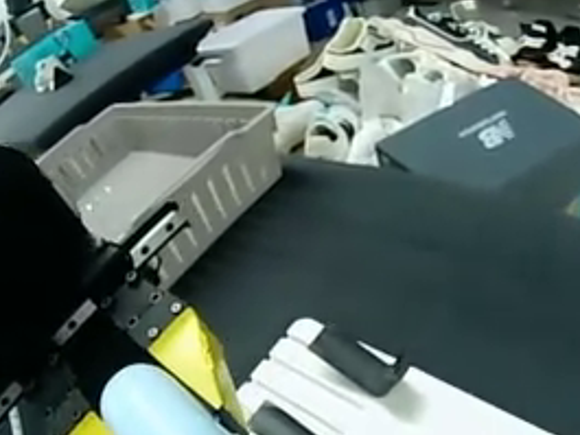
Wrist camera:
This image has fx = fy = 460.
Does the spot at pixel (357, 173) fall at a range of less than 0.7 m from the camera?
yes

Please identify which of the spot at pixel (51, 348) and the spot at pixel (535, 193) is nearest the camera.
the spot at pixel (51, 348)

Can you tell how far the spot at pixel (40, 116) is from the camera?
1.270 m

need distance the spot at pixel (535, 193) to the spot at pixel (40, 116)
1.323 m

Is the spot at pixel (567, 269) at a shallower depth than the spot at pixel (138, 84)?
yes

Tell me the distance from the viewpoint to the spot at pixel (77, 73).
1.553 m

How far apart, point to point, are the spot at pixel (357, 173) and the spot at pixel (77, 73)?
1.484 m

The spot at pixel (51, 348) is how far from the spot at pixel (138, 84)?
1.270 m

